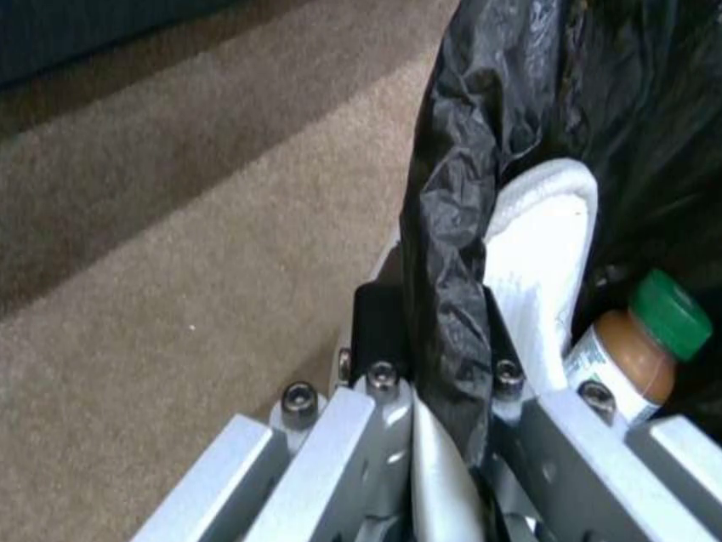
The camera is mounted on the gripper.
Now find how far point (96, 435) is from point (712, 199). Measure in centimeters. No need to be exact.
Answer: 42
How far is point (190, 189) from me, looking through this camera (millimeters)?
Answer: 429
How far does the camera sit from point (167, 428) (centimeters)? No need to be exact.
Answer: 35
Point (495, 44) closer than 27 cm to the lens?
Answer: Yep.
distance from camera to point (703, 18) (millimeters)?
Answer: 142
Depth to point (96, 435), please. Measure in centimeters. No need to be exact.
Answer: 34
